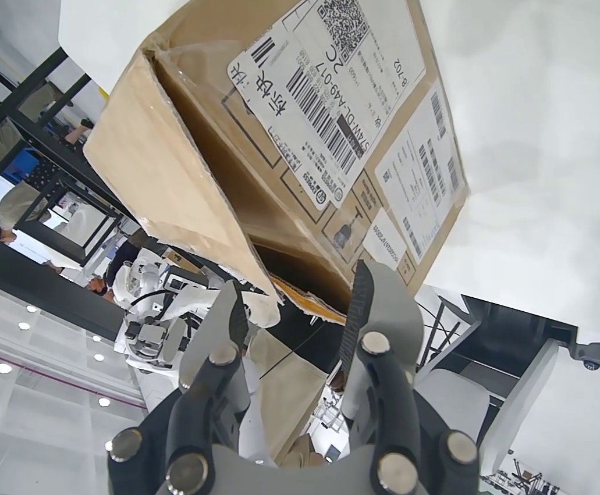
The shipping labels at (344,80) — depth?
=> About 14.6 centimeters from the camera.
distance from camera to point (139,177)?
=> Depth: 20.7 centimeters.
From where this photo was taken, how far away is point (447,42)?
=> 18.3 centimeters.
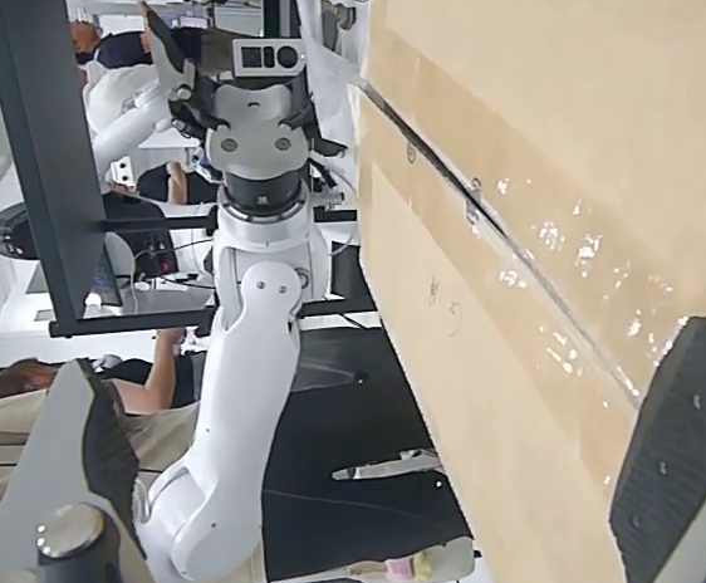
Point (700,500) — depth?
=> About 7.6 centimeters from the camera.
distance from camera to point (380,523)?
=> Depth: 91.6 centimeters.
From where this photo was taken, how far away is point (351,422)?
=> 97.1 centimeters.
